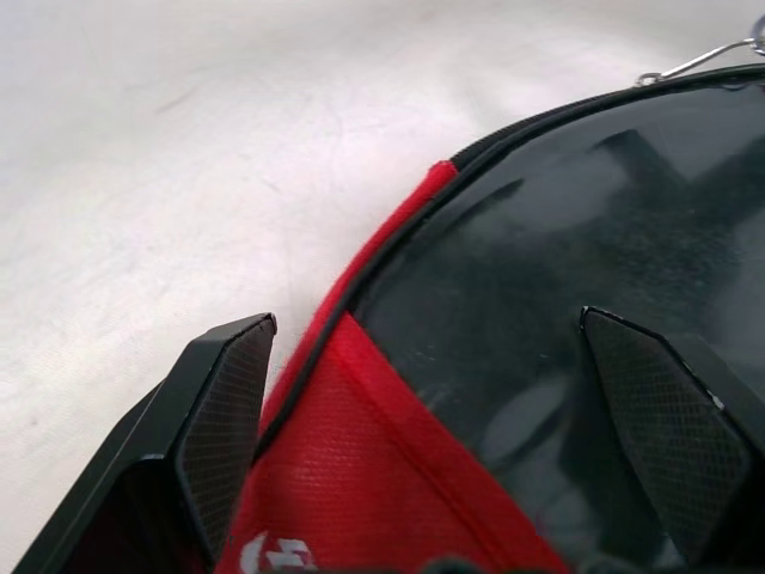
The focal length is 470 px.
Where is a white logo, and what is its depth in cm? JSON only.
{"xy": [285, 553], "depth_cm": 8.8}
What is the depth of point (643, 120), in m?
0.127
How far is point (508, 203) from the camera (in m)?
0.118
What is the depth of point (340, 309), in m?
0.106
